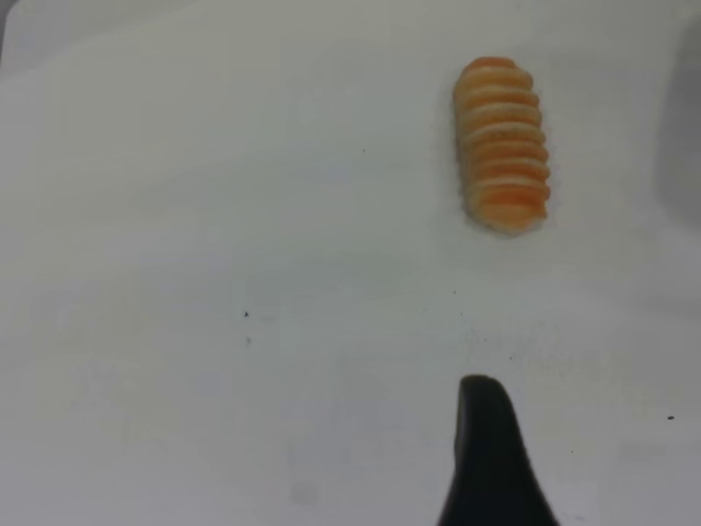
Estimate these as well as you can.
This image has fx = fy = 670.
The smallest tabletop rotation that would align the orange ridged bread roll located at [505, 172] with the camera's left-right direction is 89 deg.
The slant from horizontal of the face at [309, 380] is 0 deg.
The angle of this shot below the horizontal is 65 deg.
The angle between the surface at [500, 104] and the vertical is 84 deg.
